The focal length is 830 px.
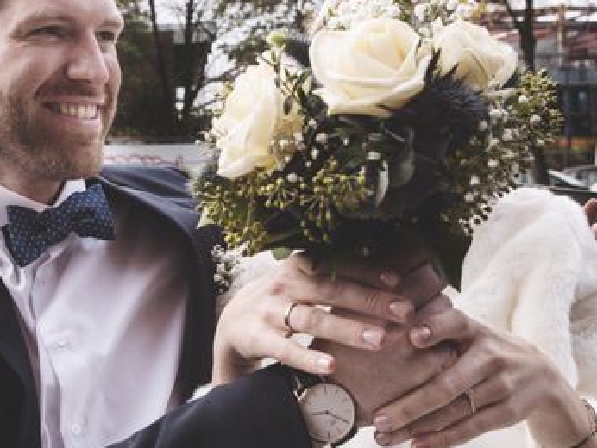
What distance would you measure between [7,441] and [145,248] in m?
0.77

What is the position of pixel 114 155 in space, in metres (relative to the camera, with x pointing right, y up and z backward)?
(-4.92, 1.83, -21.97)

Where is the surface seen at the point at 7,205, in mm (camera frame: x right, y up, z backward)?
(-800, 50, -2226)

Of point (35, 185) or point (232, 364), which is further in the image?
point (35, 185)

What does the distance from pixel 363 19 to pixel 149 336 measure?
1.20 m

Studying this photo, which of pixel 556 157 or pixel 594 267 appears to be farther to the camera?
pixel 556 157

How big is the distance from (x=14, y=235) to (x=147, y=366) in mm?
517

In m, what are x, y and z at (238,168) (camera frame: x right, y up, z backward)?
(-0.10, 0.10, -1.41)

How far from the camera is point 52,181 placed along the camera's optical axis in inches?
92.2

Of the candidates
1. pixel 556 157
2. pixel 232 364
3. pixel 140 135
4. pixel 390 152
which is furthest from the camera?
pixel 556 157

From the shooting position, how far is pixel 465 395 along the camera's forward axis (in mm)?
1564

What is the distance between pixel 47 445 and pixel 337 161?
1138 millimetres

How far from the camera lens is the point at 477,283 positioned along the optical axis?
2234 millimetres

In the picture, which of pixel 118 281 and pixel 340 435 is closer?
pixel 340 435

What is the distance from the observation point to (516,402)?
161cm

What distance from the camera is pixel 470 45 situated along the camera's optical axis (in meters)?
1.49

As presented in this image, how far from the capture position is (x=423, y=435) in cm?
156

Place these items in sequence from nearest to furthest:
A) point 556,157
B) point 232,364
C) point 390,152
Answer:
point 390,152 < point 232,364 < point 556,157

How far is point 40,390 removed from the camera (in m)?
2.04

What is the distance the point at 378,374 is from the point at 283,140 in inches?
17.7

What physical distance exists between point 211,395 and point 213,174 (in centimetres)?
42

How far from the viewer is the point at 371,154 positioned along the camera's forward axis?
4.47 ft

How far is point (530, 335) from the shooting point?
2.05m
